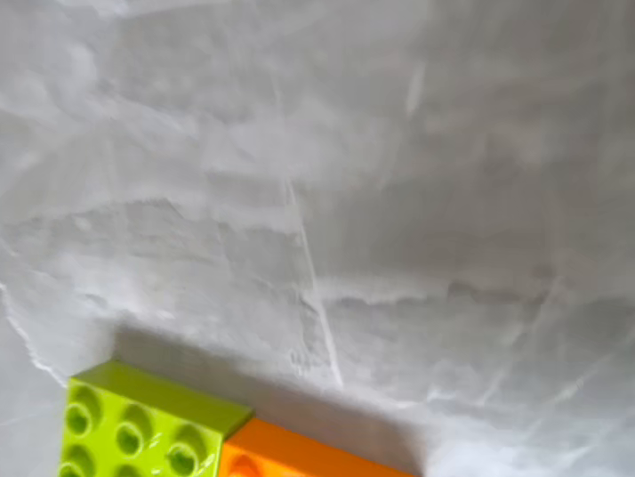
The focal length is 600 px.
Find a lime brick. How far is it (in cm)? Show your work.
Pixel: (145, 430)
Edge pixels: (63, 423), (214, 476)
Size in the image = √((214 - 63)² + (476 - 423)²) = 160 px
Actual size ≈ 4.4 cm
Depth = focal length · actual size / size in the image = 600 · 4.4 / 160 = 16.5 cm
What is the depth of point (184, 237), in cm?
16.9
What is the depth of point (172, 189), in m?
0.17
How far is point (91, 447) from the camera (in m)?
0.16
